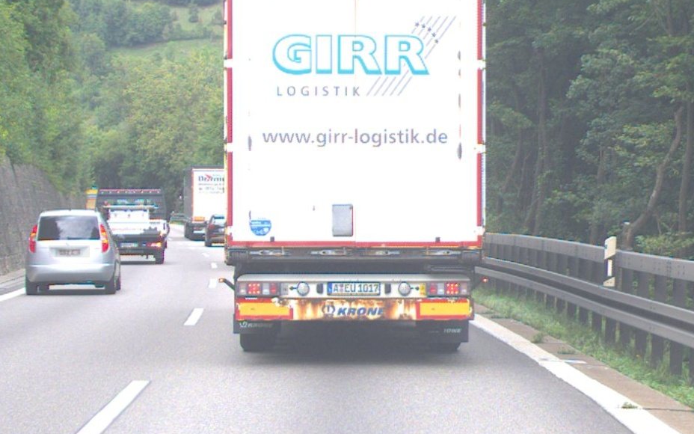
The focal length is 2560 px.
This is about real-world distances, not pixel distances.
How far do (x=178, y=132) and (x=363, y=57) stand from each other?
1.88 meters

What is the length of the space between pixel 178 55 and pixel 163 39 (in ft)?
0.69

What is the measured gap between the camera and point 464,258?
24.3 metres

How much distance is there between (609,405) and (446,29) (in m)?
5.00

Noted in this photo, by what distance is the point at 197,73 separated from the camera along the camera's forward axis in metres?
24.4

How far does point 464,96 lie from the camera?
2428 cm

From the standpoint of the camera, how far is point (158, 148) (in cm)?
2449

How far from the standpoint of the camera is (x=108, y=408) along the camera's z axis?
19.5 metres

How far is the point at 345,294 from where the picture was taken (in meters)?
24.4

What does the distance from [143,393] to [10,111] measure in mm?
43743

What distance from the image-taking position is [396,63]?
24272 millimetres

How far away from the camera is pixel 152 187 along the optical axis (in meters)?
76.8

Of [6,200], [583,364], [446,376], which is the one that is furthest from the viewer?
[6,200]

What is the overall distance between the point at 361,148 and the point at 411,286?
142cm

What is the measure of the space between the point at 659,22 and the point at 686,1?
19.1 feet

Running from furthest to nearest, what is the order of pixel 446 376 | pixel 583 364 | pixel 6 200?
pixel 6 200
pixel 583 364
pixel 446 376

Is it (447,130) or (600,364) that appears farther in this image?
(600,364)

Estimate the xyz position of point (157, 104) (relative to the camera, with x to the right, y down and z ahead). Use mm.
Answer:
(-1781, -1049, 24155)

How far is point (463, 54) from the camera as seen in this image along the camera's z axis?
24.3 meters

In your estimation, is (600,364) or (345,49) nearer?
(345,49)

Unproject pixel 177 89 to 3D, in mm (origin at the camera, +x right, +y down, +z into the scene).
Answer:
(-1590, -1188, 24172)

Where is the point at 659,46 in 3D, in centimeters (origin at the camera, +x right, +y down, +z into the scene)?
(683, -369, 5580)

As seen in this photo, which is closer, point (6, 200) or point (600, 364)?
point (600, 364)
